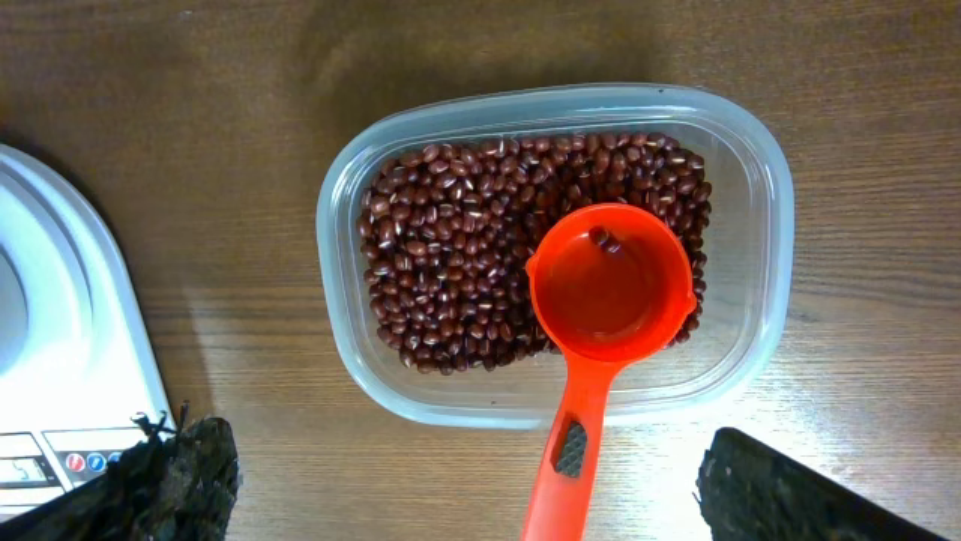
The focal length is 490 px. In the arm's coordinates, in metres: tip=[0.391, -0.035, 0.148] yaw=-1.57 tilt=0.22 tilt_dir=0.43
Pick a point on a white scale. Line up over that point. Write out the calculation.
White scale: at (78, 365)
Spot straight below the gripper: (502, 297)
Gap right in the image ≈ -0.219 m
Gap up in the image ≈ -0.052 m
Image right, in the arm's axes = (cos(yaw), sin(yaw)) = (cos(-1.57), sin(-1.57)) = (0.001, -1.000)
Image up, in the arm's axes = (-sin(yaw), cos(yaw)) = (1.000, 0.001)
Move = gap right · image right + gap up · image up = -0.219 · (0.001, -1.000) + (-0.052) · (1.000, 0.001) = (-0.052, 0.219) m
New position = tip + move = (0.391, -0.035) + (-0.052, 0.219) = (0.339, 0.184) m
Distance to move = √((-0.052)² + 0.219²) = 0.225 m
Lined up to begin with (within 0.02 m)? 0.225 ≥ 0.02, so no
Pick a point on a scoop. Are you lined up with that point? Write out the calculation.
Scoop: at (611, 299)
Spot straight below the gripper: (502, 297)
Gap right in the image ≈ 0.043 m
Gap up in the image ≈ 0.000 m
Image right, in the arm's axes = (cos(yaw), sin(yaw)) = (cos(-1.57), sin(-1.57)) = (0.001, -1.000)
Image up, in the arm's axes = (-sin(yaw), cos(yaw)) = (1.000, 0.001)
Move = gap right · image right + gap up · image up = 0.043 · (0.001, -1.000) + 0.000 · (1.000, 0.001) = (0.000, -0.043) m
New position = tip + move = (0.391, -0.035) + (0.000, -0.043) = (0.391, -0.078) m
Distance to move = √(0.000² + (-0.043)²) = 0.043 m
Lined up (within 0.02 m)? 0.043 ≥ 0.02, so no
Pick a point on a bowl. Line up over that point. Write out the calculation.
Bowl: at (748, 323)
Spot straight below the gripper: (502, 297)
Gap right in the image ≈ 0.088 m
Gap up in the image ≈ -0.002 m
Image right, in the arm's axes = (cos(yaw), sin(yaw)) = (cos(-1.57), sin(-1.57)) = (0.001, -1.000)
Image up, in the arm's axes = (-sin(yaw), cos(yaw)) = (1.000, 0.001)
Move = gap right · image right + gap up · image up = 0.088 · (0.001, -1.000) + (-0.002) · (1.000, 0.001) = (-0.002, -0.088) m
New position = tip + move = (0.391, -0.035) + (-0.002, -0.088) = (0.389, -0.123) m
Distance to move = √((-0.002)² + (-0.088)²) = 0.088 m
Lined up to begin with (within 0.02 m)? 0.088 ≥ 0.02, so no
